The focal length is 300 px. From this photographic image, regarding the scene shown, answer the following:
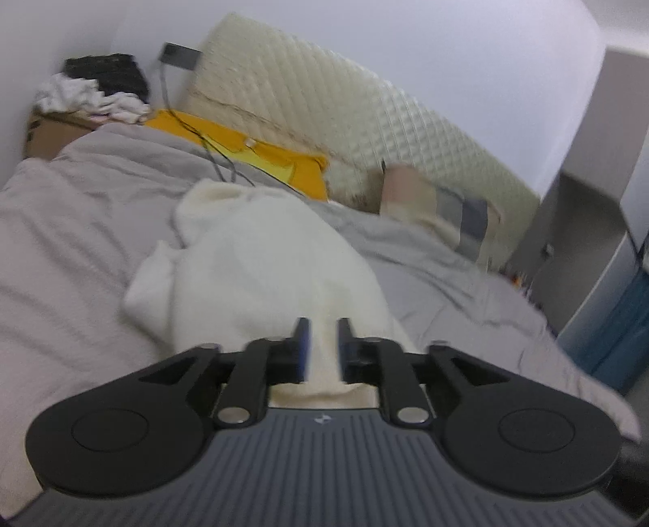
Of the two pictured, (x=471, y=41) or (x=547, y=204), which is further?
(x=547, y=204)

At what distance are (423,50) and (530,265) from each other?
1.454 meters

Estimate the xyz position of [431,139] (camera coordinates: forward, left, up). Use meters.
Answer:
(1.212, -0.470, 0.499)

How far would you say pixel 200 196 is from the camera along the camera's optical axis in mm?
543

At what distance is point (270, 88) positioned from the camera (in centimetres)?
103.5

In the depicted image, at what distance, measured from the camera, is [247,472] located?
0.043m

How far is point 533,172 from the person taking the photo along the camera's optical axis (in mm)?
1432

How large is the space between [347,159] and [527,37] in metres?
1.279

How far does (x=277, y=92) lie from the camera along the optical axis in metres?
1.047

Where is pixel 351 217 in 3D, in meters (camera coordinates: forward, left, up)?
(0.872, -0.079, 0.103)

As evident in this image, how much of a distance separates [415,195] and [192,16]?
4.002ft

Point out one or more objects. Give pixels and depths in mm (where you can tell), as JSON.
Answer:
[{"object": "grey rumpled bed cover", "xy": [69, 227], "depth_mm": 326}, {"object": "cream fluffy knitted sweater", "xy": [260, 260]}, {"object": "quilted cream headboard", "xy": [365, 110], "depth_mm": 1131}]

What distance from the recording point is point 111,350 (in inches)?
9.71

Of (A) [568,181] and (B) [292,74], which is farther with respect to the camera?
(A) [568,181]

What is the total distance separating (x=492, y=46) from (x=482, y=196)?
31.34 inches

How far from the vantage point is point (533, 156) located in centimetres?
138.2

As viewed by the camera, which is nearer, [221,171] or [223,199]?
[223,199]

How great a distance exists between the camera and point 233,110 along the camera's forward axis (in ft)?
3.425
